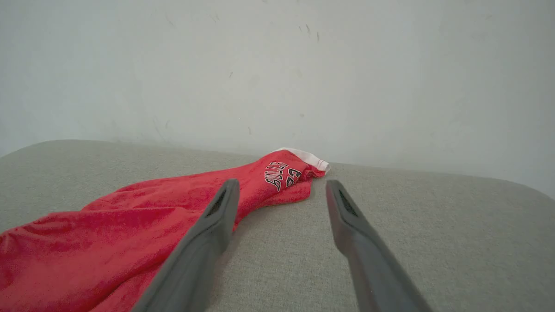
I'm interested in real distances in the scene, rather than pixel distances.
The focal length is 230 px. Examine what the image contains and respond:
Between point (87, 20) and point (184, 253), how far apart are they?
0.672m

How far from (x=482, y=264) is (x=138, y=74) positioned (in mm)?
701

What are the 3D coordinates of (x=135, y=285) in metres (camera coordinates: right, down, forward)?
(-0.112, 0.102, 0.178)

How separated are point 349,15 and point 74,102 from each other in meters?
0.750

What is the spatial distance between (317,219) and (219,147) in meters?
0.398

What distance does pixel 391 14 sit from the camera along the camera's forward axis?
36.7cm

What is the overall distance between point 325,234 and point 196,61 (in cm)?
44.0

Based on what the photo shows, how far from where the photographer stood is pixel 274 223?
0.270m

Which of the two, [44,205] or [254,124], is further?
[254,124]

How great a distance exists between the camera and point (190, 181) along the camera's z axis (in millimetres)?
293

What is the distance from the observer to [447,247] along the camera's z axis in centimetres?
23.9

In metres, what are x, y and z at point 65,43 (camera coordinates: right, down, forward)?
(-0.516, -0.276, 0.543)

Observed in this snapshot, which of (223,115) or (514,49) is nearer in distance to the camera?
(514,49)

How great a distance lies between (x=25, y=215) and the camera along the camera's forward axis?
11.22 inches

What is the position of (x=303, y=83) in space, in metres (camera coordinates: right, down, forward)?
(0.052, -0.146, 0.463)

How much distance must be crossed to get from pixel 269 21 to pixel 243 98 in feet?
0.538

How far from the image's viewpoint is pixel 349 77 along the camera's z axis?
0.435 metres

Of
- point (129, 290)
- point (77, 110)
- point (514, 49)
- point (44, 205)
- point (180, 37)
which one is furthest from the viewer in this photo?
point (77, 110)

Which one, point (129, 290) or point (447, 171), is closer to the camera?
point (129, 290)

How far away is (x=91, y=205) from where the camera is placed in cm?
25.2

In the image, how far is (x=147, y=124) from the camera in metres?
0.621

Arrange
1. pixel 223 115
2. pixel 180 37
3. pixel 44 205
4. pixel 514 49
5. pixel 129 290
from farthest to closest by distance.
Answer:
pixel 223 115 → pixel 180 37 → pixel 514 49 → pixel 44 205 → pixel 129 290

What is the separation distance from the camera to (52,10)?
1.657 feet
